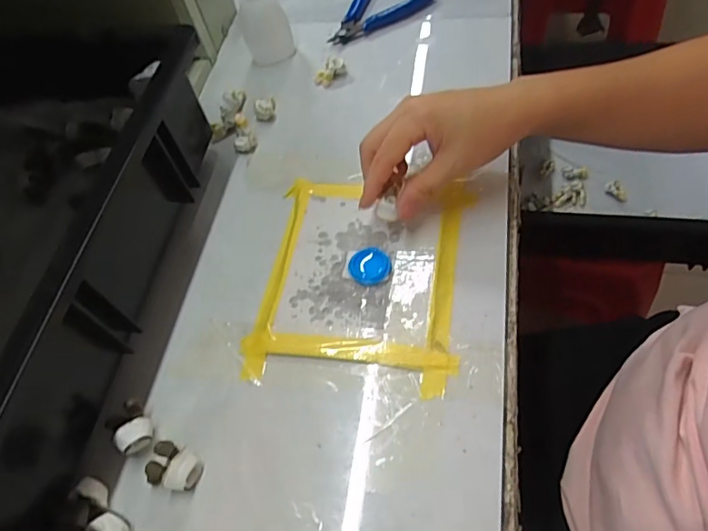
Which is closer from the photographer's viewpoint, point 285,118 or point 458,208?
point 458,208

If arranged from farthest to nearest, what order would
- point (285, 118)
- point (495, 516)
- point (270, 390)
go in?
point (285, 118) > point (270, 390) > point (495, 516)

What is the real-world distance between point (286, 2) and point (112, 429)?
481 millimetres

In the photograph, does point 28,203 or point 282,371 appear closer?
point 282,371

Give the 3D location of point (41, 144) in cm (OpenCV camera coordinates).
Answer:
(-27.3, -10.6, 46.3)

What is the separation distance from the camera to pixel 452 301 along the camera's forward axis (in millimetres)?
349

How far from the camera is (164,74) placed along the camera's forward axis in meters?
0.426

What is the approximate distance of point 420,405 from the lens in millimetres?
317

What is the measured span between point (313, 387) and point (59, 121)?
33.5cm

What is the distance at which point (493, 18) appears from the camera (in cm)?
52.8

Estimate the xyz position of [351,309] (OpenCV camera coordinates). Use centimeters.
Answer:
(-0.2, 3.1, 35.9)

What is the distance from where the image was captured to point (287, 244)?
0.400 meters

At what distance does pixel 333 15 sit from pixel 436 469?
47.6 cm

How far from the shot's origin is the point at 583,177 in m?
0.686

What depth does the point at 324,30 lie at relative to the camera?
1.855ft

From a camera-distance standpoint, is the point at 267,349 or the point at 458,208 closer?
the point at 267,349

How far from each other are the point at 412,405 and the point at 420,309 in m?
0.066

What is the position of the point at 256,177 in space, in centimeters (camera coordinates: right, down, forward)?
(-8.3, -7.5, 44.9)

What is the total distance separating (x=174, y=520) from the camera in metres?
0.302

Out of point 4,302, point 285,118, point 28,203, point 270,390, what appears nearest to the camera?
point 270,390

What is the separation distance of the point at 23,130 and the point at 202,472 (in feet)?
1.134

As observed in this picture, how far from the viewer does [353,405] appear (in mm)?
325

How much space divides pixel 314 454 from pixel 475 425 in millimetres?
98
